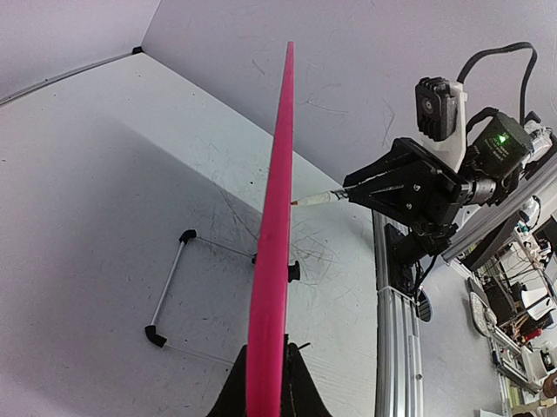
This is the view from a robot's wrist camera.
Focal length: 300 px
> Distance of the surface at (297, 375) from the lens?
about 71 mm
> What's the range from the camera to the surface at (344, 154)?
about 707 mm
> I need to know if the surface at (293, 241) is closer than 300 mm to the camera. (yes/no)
no
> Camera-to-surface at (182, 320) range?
about 294 mm
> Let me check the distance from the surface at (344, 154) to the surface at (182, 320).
about 555 mm
